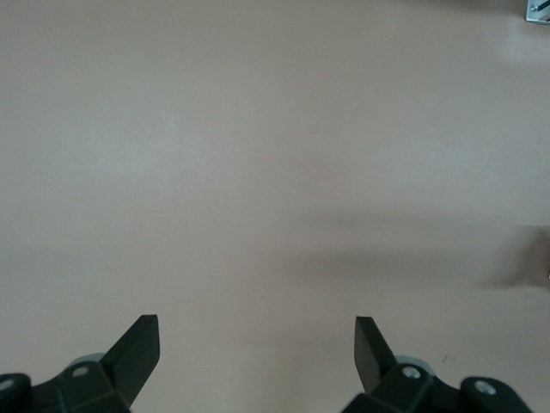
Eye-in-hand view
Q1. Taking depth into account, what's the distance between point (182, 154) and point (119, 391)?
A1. Somewhere around 51.2 cm.

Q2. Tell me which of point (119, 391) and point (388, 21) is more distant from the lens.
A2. It's point (388, 21).

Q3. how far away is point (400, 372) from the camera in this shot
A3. 10.5 cm.

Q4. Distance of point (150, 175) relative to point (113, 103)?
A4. ~13.9 cm

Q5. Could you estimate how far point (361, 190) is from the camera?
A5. It's about 61.3 cm away.

